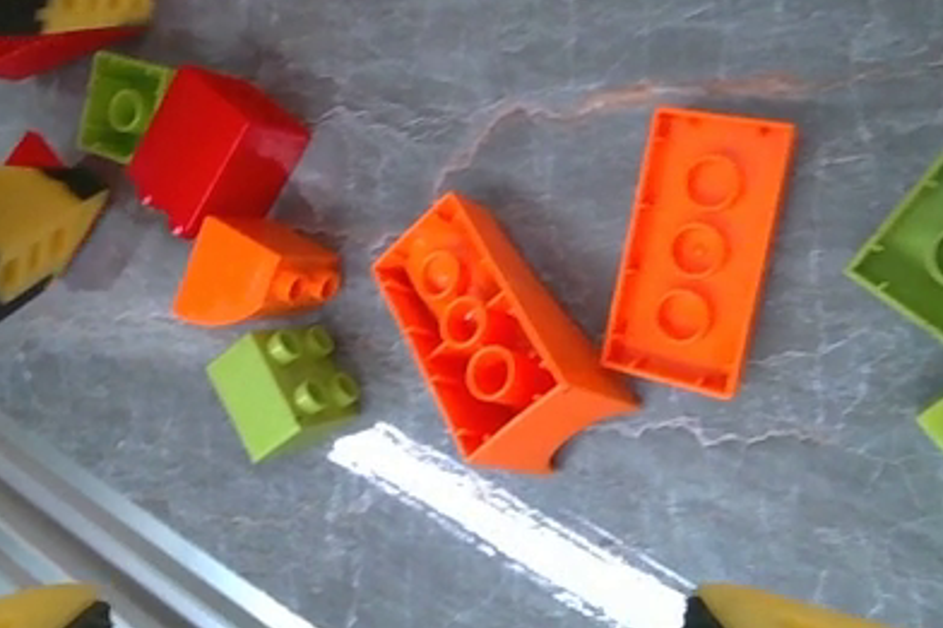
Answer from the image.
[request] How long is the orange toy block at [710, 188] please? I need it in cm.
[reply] 6.4 centimeters
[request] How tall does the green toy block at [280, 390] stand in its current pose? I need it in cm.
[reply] 3.2 centimeters
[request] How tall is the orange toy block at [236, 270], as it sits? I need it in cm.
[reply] 3.2 centimeters
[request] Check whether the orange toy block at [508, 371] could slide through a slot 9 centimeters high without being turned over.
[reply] yes
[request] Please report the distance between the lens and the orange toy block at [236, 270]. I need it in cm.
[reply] 26.2 centimeters
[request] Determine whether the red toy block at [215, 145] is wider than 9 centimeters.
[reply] no
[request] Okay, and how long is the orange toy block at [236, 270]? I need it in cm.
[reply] 4.4 centimeters
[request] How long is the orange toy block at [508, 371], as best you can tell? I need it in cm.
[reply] 6.8 centimeters
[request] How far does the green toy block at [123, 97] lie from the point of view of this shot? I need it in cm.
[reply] 30.0 centimeters
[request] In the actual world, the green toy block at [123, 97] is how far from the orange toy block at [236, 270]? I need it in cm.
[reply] 7.9 centimeters
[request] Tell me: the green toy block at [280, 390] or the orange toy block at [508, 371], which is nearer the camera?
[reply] the orange toy block
